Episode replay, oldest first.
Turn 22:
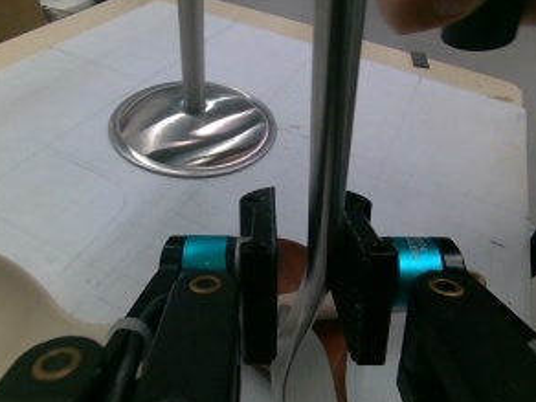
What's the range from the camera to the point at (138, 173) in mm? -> 312
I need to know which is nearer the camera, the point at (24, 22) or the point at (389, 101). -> point at (389, 101)
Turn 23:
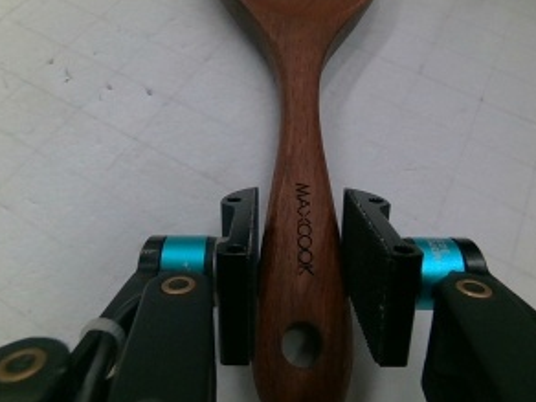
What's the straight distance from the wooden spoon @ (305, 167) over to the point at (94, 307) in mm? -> 66
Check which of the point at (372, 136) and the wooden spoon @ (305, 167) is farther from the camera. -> point at (372, 136)
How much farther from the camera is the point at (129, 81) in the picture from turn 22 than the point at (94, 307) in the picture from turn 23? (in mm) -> 300
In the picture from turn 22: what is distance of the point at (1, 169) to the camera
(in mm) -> 298
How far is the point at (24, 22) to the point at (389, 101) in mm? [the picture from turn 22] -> 1686
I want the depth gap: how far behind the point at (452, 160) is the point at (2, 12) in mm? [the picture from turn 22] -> 1098
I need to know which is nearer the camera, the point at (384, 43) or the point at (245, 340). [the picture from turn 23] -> point at (245, 340)
